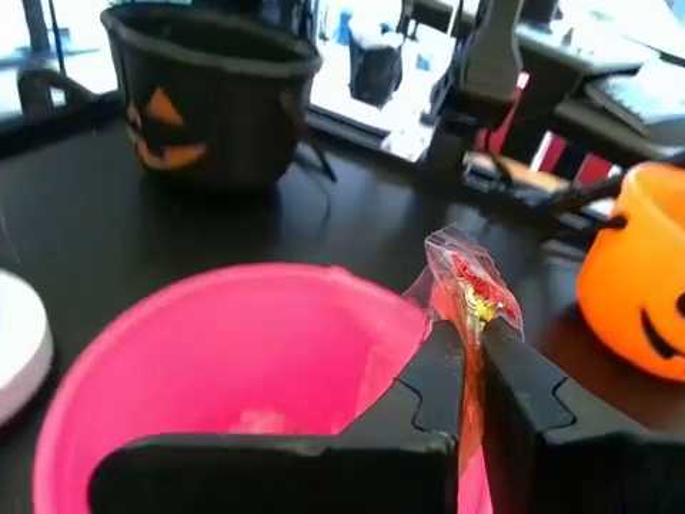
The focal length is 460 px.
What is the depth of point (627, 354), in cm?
38.8
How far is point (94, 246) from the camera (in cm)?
34.8
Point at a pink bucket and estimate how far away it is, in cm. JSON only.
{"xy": [201, 364], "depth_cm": 20.4}
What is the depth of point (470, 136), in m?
0.559
